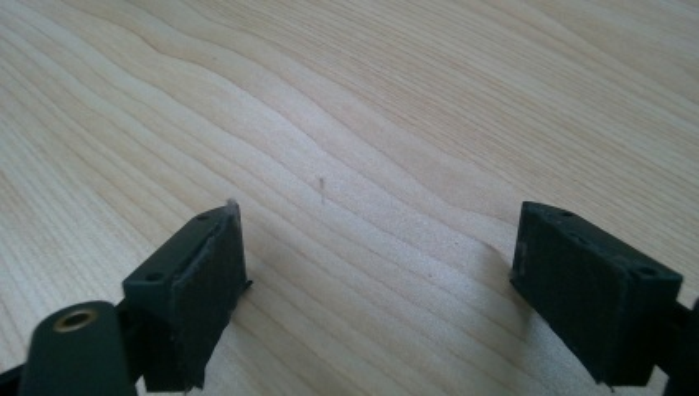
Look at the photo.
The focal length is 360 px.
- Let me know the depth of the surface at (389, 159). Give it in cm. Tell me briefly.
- Depth: 12.9 centimeters.
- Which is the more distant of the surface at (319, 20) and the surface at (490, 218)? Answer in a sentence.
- The surface at (319, 20) is deeper.
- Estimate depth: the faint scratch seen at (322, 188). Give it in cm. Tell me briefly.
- Around 12.3 centimeters.
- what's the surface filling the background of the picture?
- it's a light surface with a wood grain pattern, like a tabletop.
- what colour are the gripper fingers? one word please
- black
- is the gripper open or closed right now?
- the gripper is open, with its fingers spread apart.
